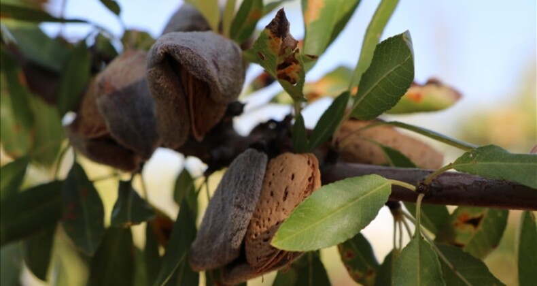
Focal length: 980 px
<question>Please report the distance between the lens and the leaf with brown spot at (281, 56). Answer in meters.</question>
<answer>Around 0.271 meters.</answer>
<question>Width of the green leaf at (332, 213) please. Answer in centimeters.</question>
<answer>Maybe 1.5 centimeters.</answer>
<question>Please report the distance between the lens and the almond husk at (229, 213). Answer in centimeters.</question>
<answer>About 27.5 centimeters.</answer>
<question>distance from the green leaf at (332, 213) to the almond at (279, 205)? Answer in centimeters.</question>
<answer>About 2.1 centimeters apart.</answer>
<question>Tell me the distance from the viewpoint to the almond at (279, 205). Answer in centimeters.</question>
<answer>About 27.2 centimeters.</answer>
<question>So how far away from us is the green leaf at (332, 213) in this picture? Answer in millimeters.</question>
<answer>Roughly 256 millimeters from the viewpoint.</answer>
